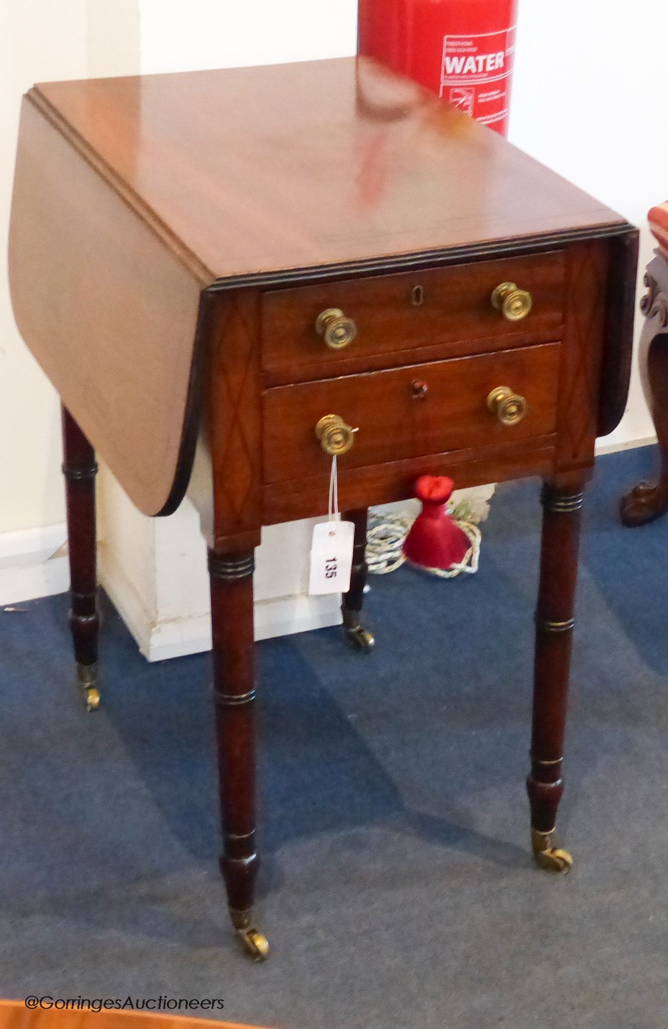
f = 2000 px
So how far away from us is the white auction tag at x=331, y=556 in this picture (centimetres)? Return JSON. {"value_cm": 192.0}
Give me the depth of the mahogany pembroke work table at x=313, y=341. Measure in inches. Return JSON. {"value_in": 70.5}
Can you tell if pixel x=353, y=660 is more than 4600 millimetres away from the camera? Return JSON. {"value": false}
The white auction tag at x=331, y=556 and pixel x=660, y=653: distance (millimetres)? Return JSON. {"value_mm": 803}
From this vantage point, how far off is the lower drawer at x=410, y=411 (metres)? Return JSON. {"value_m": 1.867}
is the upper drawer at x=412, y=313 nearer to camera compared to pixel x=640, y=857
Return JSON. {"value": true}
